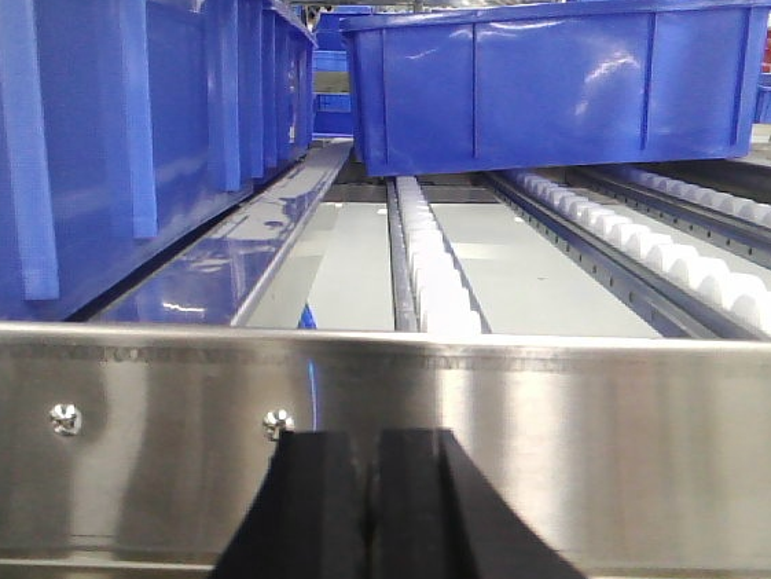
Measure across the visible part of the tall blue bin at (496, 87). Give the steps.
Actual size ≈ 43.6 cm
Edge pixels: (353, 95), (758, 74)
Apparent size = √((758 − 353)² + (95 − 74)²) = 406 px
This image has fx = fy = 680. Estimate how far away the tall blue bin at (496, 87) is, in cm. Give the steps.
Distance from the camera = focal length × actual size / apparent size = 680 × 43.6 / 406 = 73.0 cm
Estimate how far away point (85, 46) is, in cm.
25.0
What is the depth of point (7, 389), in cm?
18.4
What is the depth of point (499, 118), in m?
0.770
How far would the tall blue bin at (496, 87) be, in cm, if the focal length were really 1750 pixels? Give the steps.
Distance from the camera = focal length × actual size / apparent size = 1750 × 43.6 / 406 = 187.9 cm
